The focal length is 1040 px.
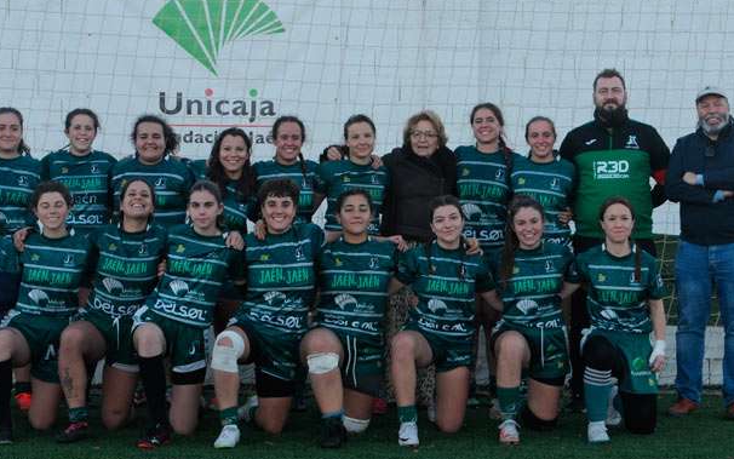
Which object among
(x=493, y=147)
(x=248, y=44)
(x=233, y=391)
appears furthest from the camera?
(x=248, y=44)

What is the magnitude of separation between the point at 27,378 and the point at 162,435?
4.49ft

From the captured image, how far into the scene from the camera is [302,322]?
4.52 metres

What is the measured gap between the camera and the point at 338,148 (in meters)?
5.18

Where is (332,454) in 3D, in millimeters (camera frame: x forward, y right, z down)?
(4051, -135, 881)

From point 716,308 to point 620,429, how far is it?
2.96m

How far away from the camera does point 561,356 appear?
4.66 meters

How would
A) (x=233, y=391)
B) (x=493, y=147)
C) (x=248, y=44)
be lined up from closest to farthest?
(x=233, y=391), (x=493, y=147), (x=248, y=44)

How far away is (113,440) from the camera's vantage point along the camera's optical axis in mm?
4300

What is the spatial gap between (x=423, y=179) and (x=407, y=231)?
0.85 ft

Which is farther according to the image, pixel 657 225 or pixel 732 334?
pixel 657 225

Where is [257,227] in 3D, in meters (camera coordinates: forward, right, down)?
(4.54, -0.48, -0.01)

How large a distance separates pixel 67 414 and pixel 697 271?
3.09 metres

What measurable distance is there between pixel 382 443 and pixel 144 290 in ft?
4.09

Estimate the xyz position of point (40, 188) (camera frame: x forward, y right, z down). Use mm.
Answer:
(4486, -1422, -180)

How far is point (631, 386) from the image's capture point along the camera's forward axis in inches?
180

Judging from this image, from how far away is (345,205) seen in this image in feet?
15.0

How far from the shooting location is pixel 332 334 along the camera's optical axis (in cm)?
443

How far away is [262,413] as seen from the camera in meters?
4.55

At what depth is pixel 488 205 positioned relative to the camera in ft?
16.6

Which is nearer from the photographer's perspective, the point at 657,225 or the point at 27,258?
the point at 27,258

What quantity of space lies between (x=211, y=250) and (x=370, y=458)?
1164mm

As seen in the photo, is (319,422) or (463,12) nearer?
(319,422)
